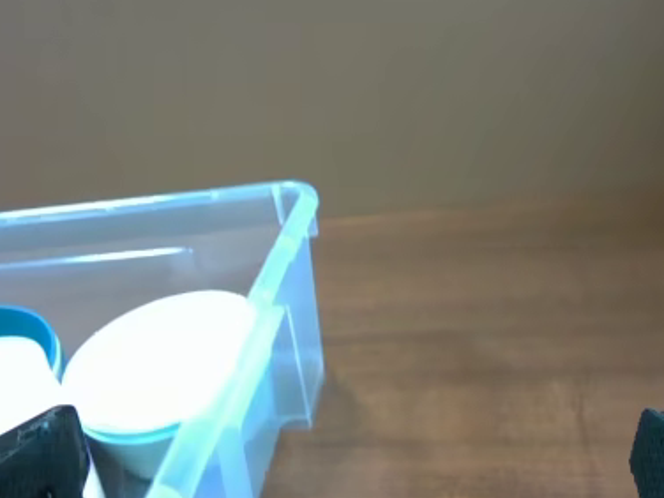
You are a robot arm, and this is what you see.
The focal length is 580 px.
measured depth of the surface at column 218, row 290 (cm) ... 43
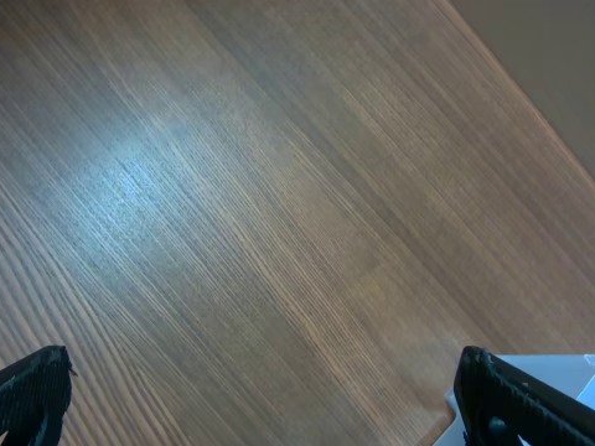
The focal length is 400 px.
measured depth of the surface at column 135, row 373 (cm) ... 30
